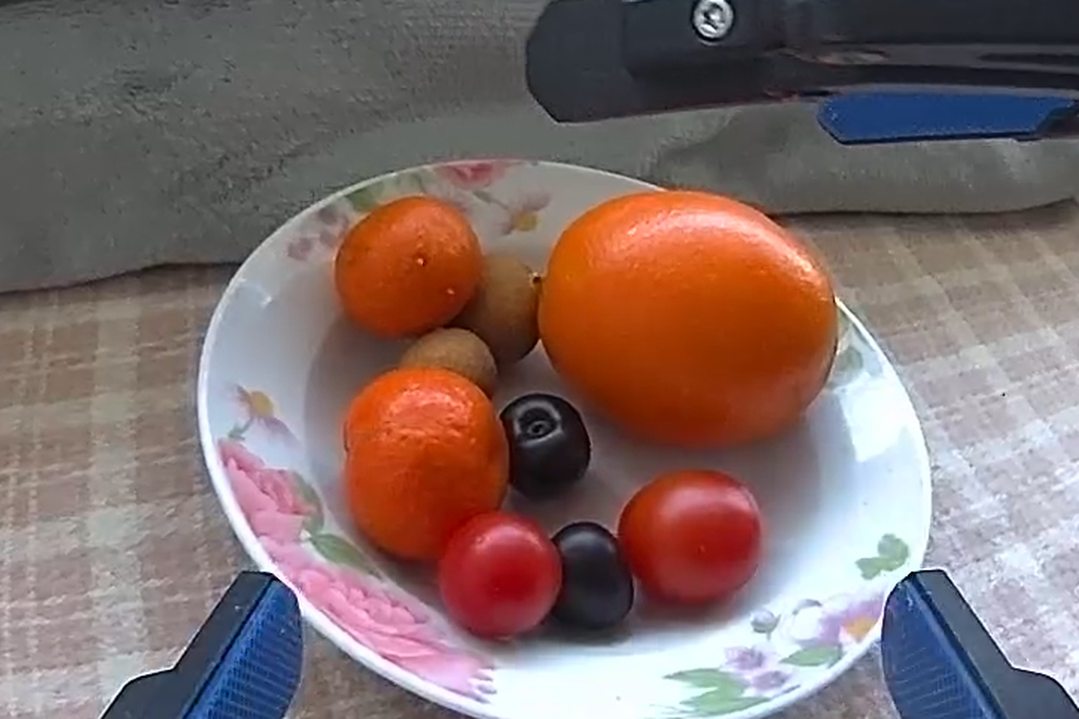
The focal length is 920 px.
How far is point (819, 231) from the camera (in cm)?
35.3
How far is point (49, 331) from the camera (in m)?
0.226
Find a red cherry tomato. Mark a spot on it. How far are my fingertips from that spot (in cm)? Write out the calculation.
Where the fingertips would meet: pixel (591, 578), depth: about 13.1 cm
Red cherry tomato: pixel (688, 535), depth: about 19.5 cm
Forward = object depth - fingertip depth = 19.5 - 13.1 = 6.4 cm
Right of the fingertips: about 2.1 cm
Down from the fingertips: about 0.7 cm
Straight-line distance = sqrt(forward^2 + right^2 + down^2) = sqrt(6.4^2 + 2.1^2 + 0.7^2) = 6.8 cm
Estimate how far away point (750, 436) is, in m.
0.225
